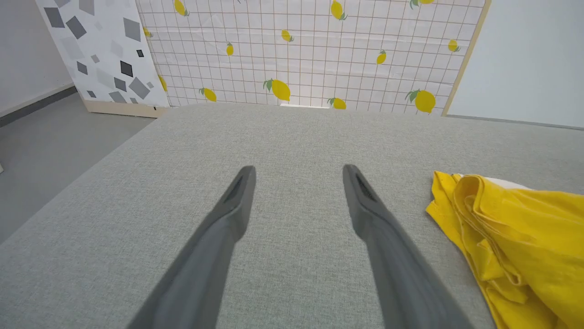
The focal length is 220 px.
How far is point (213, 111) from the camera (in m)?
0.444
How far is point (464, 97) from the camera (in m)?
1.000
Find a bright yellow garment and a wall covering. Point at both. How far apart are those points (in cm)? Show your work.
Bright yellow garment: pixel (513, 229), depth ~ 16.4 cm
Wall covering: pixel (366, 55), depth ~ 81.4 cm
Offset across the image ~ 44.2 cm
Depth offset = 81.4 - 16.4 = 65.0 cm
Total distance = sqrt(offset across the image**2 + depth offset**2) = sqrt(44.2**2 + 65.0**2) = 78.6 cm
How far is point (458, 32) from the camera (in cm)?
72.5
